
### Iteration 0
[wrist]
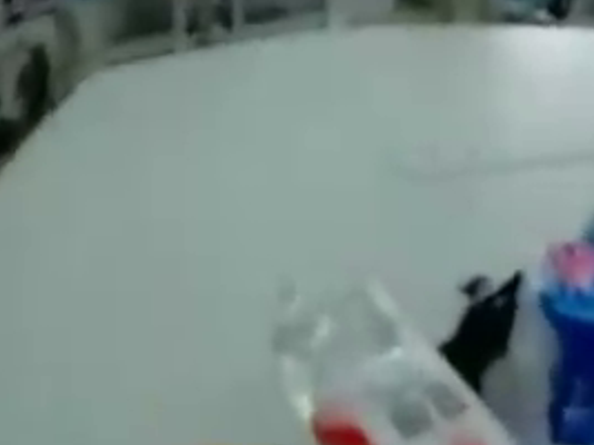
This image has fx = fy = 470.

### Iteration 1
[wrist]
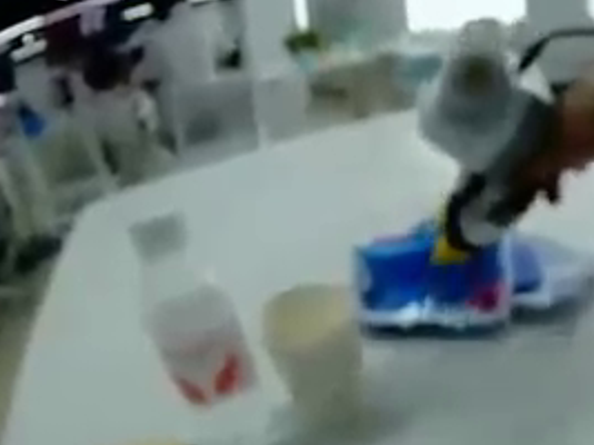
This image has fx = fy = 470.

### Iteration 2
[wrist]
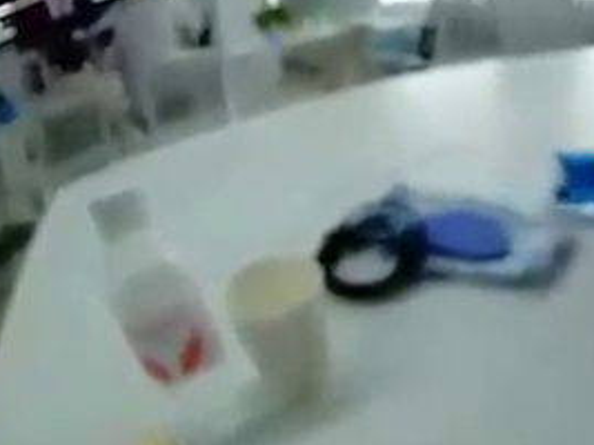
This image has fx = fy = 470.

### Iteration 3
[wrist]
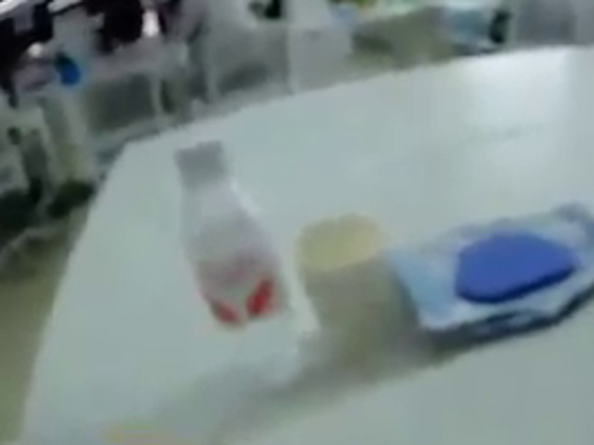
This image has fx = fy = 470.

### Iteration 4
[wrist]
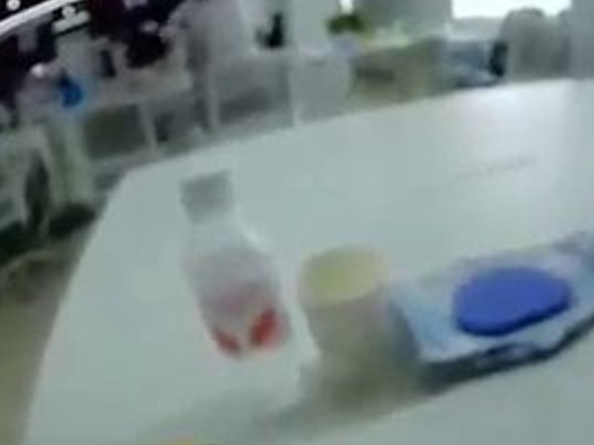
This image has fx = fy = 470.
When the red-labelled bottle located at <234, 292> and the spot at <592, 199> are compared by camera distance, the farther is the spot at <592, 199>.
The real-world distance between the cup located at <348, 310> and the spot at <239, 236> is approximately 8.5 cm.
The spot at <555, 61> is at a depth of 221.2 cm.
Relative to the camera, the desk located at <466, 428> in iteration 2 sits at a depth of 25.7 cm.
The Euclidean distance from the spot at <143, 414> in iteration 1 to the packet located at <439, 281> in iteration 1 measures 28.6 cm.
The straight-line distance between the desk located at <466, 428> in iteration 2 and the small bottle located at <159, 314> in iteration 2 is 19.5 cm.
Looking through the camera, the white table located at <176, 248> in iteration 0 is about 31.9 cm away.
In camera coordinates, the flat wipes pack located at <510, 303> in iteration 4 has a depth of 35.4 cm.
